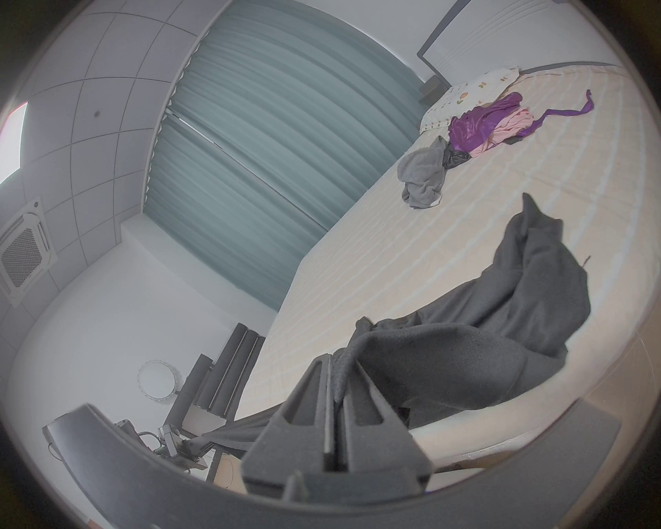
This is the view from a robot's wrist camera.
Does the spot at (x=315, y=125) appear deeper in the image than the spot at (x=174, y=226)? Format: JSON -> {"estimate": false}
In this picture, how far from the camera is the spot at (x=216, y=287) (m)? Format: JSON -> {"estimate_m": 2.30}
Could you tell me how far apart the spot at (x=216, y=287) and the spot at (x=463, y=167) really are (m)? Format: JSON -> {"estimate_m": 2.84}
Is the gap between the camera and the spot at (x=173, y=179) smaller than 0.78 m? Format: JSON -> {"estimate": false}
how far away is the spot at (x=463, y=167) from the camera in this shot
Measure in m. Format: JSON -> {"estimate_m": 0.42}
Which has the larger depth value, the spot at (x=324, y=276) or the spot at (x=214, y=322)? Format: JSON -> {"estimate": "spot at (x=214, y=322)"}
